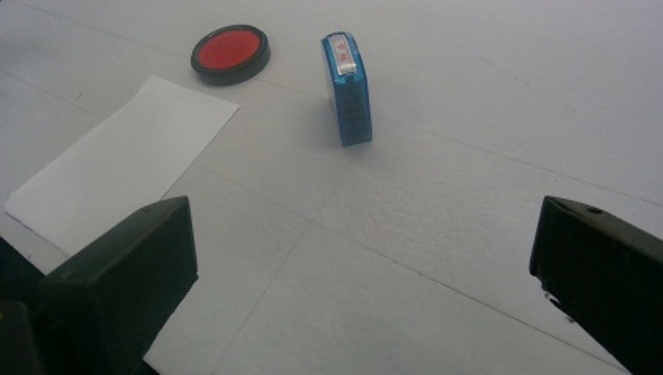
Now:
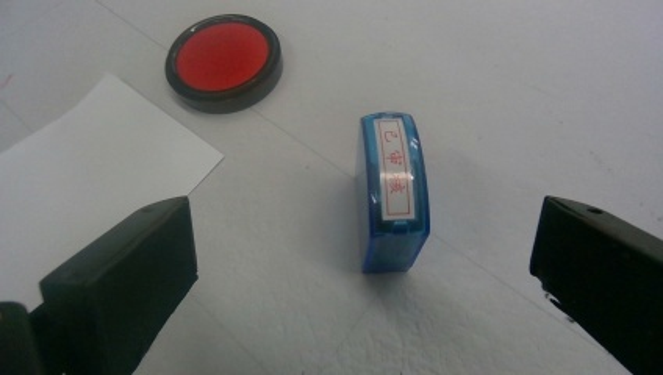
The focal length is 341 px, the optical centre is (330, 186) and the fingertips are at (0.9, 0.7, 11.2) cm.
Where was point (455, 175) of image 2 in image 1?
[395, 86]
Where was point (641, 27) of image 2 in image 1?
out of view
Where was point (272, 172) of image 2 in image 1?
[274, 108]
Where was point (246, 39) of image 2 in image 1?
[244, 37]
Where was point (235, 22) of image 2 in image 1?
[236, 29]
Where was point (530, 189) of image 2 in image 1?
[444, 84]
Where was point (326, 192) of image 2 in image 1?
[311, 111]
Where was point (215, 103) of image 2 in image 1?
[228, 75]
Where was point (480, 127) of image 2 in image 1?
[407, 57]
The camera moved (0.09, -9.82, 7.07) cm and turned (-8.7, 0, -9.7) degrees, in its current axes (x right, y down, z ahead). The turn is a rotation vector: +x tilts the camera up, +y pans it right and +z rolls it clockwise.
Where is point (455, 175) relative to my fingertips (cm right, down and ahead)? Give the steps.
Same point in image 1: (395, 86)
Lens distortion: small
Without the rotation = (395, 86) rotated by (8.7, 0, 9.7) degrees = (420, 40)
Parallax in y = 40 − 175 = -135 px
Pixels from centre = 40 − 186 = -146 px
Depth = (focal length × move down − pixels from centre × move ahead) ÷ parallax = (341 × (-9.82) − (-146) × 7.07) ÷ (-135) = (-3348.62 − (-1032.22)) ÷ (-135) = -2316.4 ÷ (-135) = 17.2 cm
Right of the camera = (x − centre x) × depth ÷ focal length = (455 − 330) × 17.2 ÷ 341 = 6.3 cm
Down from the camera = (y − centre y) × depth ÷ focal length = (175 − 186) × 17.2 ÷ 341 = -0.6 cm
From the fingertips = (right, down, depth) − fingertips = (6.3, -0.6, 17.2) − (0.9, 0.7, 11.2) = (5.4, -1.3, 6.0) cm
Between the fingers? no
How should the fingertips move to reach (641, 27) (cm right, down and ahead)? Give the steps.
Same point in image 1: out of view, so can't triangulate
Depth by eye ≈ 20.6 cm
Right of the camera = (x − centre x) × depth ÷ focal length = (641 − 330) × 20.6 ÷ 341 = 18.8 cm
Down from the camera = (y − centre y) × depth ÷ focal length = (27 − 186) × 20.6 ÷ 341 = -9.6 cm
From the fingertips = (right, down, depth) − fingertips = (18.8, -9.6, 20.6) − (0.9, 0.7, 11.2) = (17.9, -10.3, 9.4) cm
Between the fingers? no
